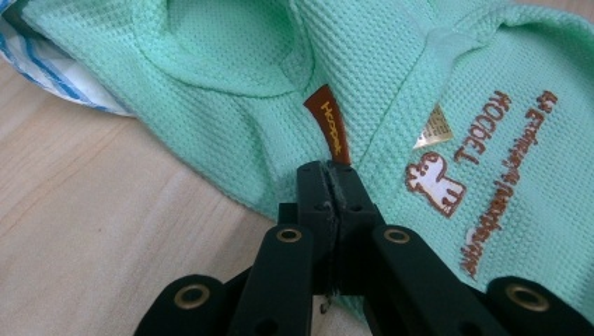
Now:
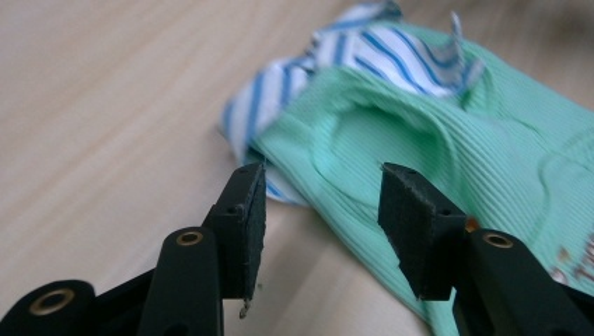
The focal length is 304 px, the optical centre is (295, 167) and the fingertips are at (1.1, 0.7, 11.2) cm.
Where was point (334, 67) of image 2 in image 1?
out of view
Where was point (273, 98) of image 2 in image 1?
out of view
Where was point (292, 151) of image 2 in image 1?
[107, 38]
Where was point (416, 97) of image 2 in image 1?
out of view
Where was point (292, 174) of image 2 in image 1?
[104, 71]
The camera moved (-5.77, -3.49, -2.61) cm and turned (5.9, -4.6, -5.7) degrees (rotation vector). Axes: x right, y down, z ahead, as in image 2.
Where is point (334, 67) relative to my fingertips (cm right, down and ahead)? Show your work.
In image 1: out of view, so can't triangulate
Depth by eye ≈ 15.0 cm
Right of the camera = (x - centre x) × depth / focal length = (334 - 295) × 15.0 / 304 = 1.9 cm
Down from the camera = (y - centre y) × depth / focal length = (67 - 167) × 15.0 / 304 = -4.9 cm
Offset = (right, down, depth) - fingertips = (1.9, -4.9, 15.0) - (1.1, 0.7, 11.2) = (0.8, -5.6, 3.8) cm
Between the fingers? no
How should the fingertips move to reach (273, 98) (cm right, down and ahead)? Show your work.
In image 1: out of view, so can't triangulate
Depth by eye ≈ 14.9 cm
Right of the camera = (x - centre x) × depth / focal length = (273 - 295) × 14.9 / 304 = -1.1 cm
Down from the camera = (y - centre y) × depth / focal length = (98 - 167) × 14.9 / 304 = -3.4 cm
Offset = (right, down, depth) - fingertips = (-1.1, -3.4, 14.9) - (1.1, 0.7, 11.2) = (-2.2, -4.1, 3.7) cm
Between the fingers? no
